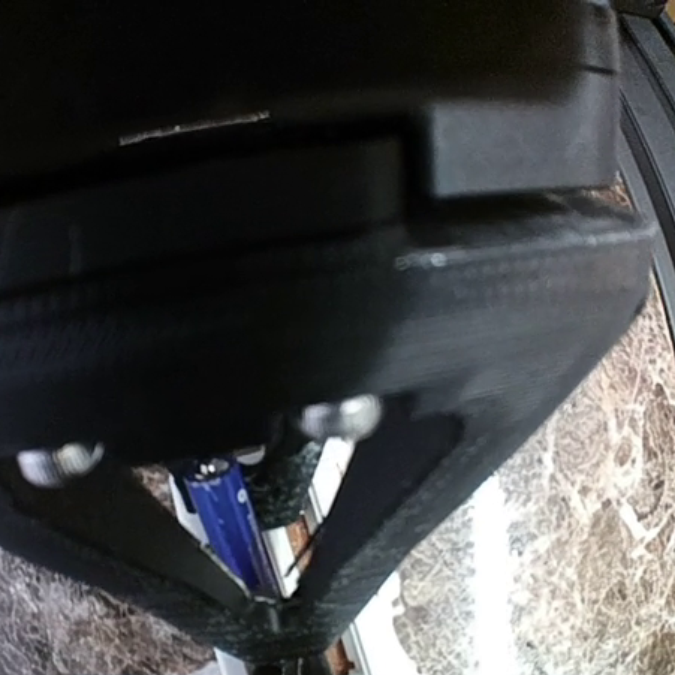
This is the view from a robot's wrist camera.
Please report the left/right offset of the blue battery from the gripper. Left: 1.4 cm.
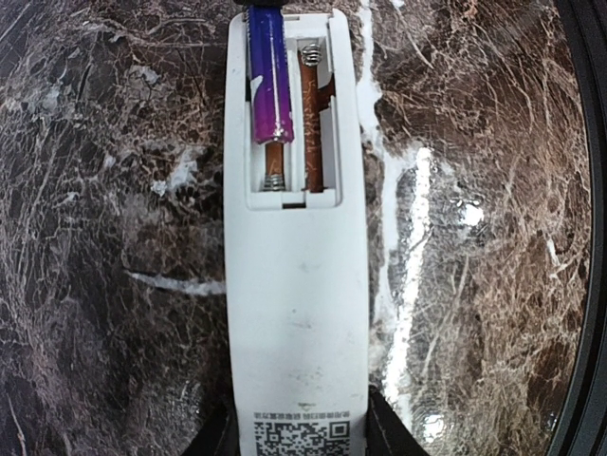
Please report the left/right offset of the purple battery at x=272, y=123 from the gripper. Left: 0.8 cm.
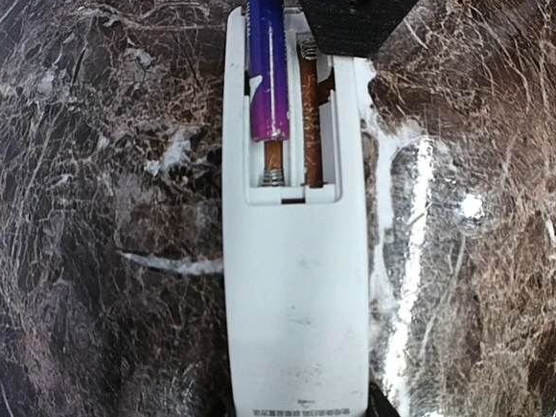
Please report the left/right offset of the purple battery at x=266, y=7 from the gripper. Left: 1.1 cm.
